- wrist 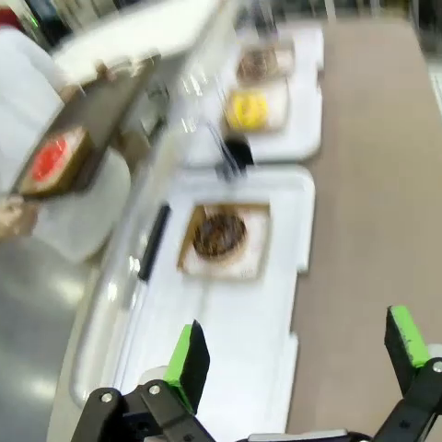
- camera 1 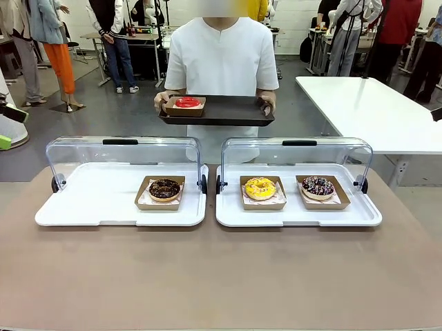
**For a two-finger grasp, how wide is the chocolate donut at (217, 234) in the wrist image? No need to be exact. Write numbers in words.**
Nine centimetres

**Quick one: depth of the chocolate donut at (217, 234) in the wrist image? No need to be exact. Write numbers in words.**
Fifty-four centimetres

